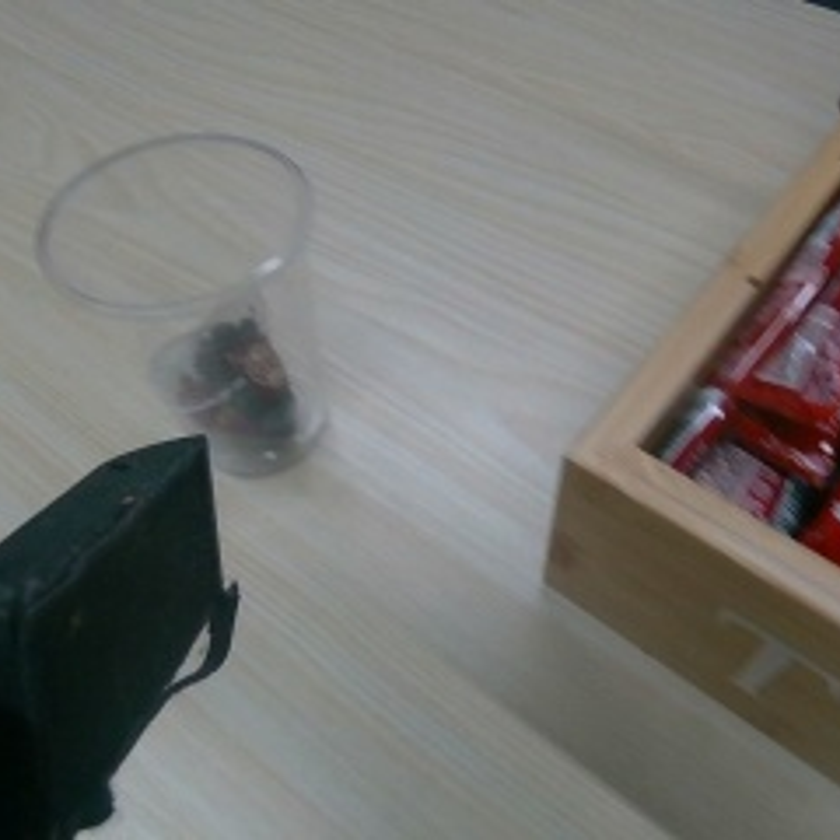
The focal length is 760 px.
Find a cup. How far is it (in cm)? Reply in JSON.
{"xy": [173, 229], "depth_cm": 23.3}
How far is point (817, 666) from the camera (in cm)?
17.3
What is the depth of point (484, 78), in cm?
40.4
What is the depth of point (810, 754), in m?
0.205
